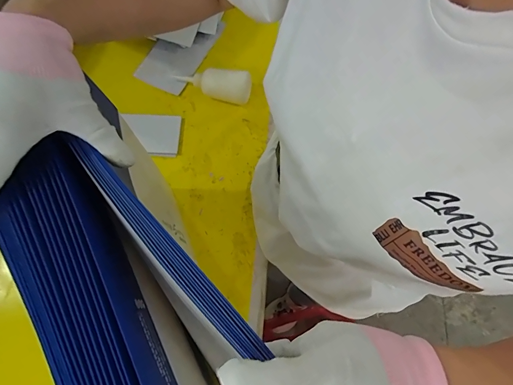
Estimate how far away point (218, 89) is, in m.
0.62
